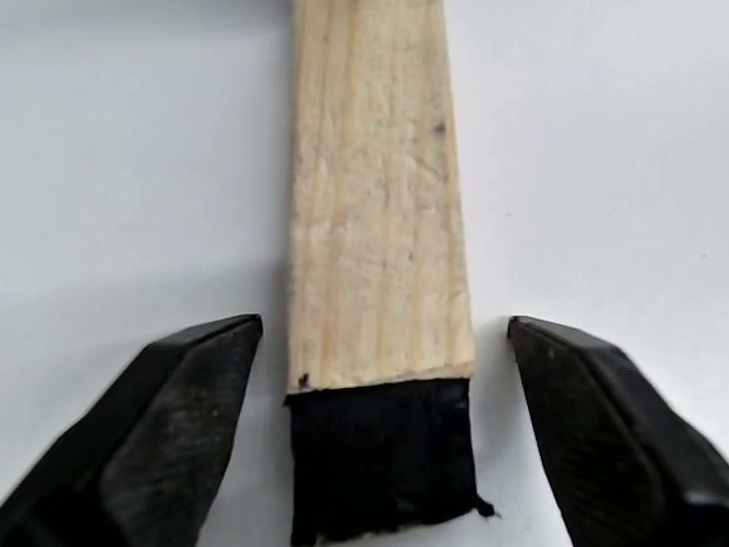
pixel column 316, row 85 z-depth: 10.4 centimetres
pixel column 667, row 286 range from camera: 10.3 centimetres
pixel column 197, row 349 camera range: 6.9 centimetres
